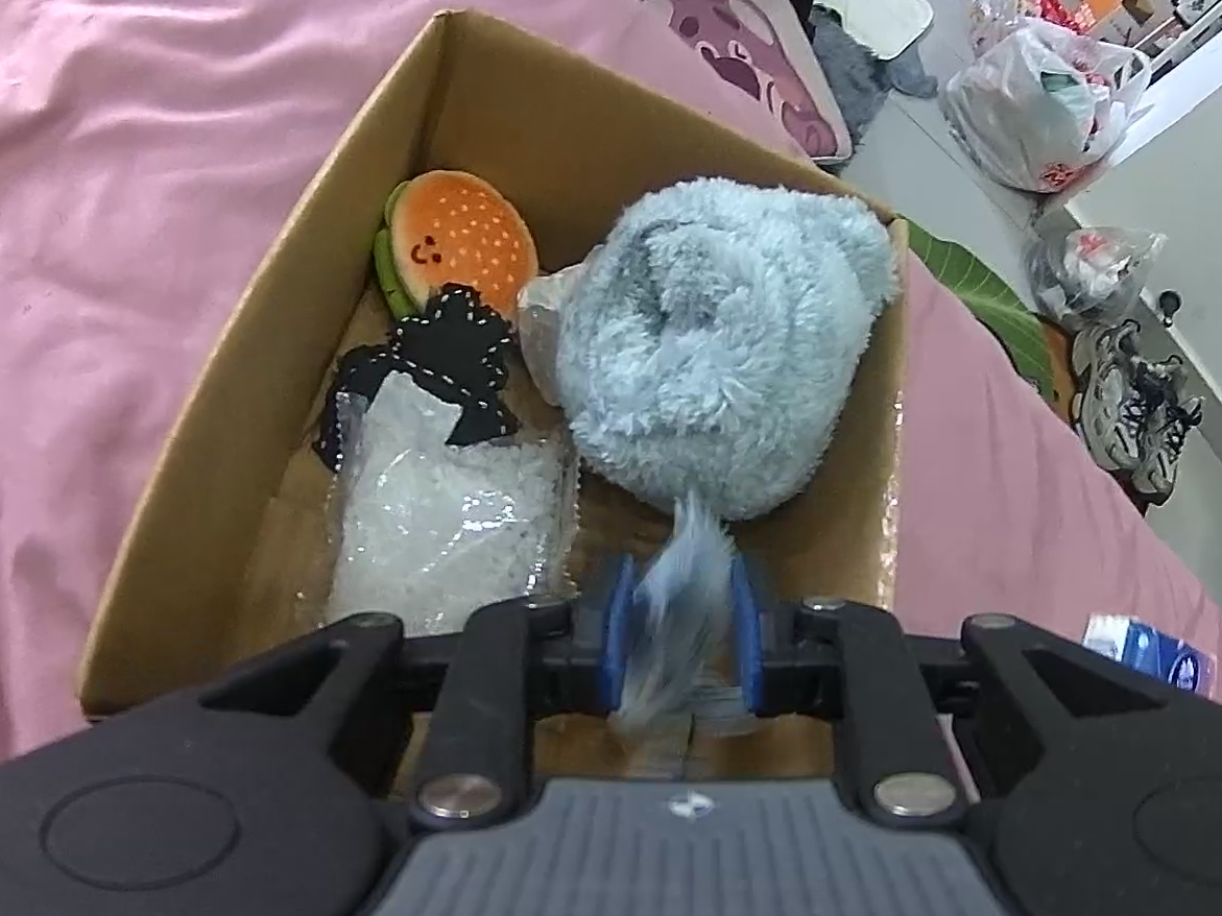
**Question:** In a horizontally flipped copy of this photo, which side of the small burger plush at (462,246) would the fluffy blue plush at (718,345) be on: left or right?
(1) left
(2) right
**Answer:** (1) left

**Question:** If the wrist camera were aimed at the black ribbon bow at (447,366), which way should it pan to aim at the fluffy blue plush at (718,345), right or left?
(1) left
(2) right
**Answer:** (2) right

